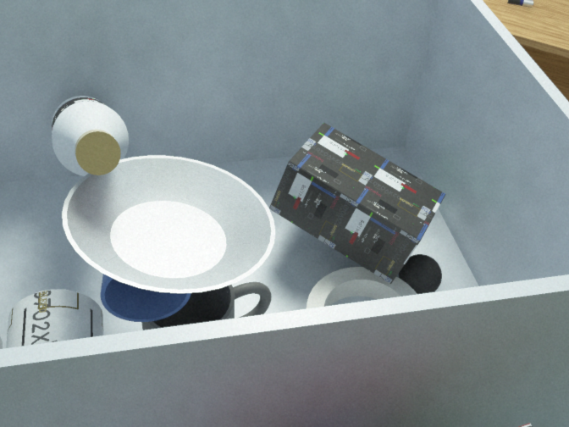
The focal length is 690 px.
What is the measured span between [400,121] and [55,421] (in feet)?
1.769

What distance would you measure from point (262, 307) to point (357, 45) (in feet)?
0.964

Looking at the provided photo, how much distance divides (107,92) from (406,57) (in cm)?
31.2

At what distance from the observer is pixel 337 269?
675mm

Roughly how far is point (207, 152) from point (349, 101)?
166mm

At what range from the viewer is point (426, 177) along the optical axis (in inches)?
30.28

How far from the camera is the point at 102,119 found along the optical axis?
529 mm

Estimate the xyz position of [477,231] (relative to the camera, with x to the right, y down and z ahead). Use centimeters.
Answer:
(18.4, 1.7, 66.3)

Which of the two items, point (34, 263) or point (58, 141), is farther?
point (34, 263)

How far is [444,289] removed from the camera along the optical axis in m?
0.665

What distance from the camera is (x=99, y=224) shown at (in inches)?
19.27

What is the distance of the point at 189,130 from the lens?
2.426ft

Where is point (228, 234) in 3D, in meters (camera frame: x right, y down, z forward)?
(-0.042, 0.015, 0.515)

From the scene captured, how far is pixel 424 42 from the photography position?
2.376ft

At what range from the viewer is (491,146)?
61.9 centimetres

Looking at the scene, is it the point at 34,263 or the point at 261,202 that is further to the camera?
the point at 34,263
